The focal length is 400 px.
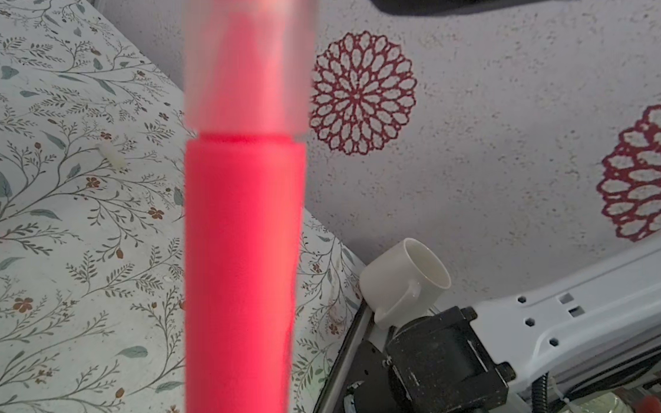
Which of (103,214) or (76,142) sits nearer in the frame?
(103,214)

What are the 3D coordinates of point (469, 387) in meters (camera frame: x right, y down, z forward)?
(0.102, 0.132, 0.334)

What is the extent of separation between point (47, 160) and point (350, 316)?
1.334 ft

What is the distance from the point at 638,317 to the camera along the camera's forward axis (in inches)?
13.42

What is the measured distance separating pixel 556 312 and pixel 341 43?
0.444 meters

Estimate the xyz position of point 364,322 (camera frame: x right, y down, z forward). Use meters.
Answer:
(0.039, 0.145, 0.544)

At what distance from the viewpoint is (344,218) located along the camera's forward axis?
0.703 m

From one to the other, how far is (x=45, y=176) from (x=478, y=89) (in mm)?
546

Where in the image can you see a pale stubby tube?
[113,156]

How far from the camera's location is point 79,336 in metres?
0.274

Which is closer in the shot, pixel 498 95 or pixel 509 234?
pixel 498 95

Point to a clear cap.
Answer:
(252,34)

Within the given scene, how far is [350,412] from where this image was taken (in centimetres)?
39.7

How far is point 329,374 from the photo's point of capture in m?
0.439

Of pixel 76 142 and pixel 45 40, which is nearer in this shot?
pixel 76 142

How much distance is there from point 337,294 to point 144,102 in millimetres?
389

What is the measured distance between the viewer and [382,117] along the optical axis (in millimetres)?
643

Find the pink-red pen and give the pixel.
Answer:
(238, 309)

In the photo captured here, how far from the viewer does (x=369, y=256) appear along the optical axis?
2.324 ft

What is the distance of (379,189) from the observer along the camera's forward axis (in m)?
0.674
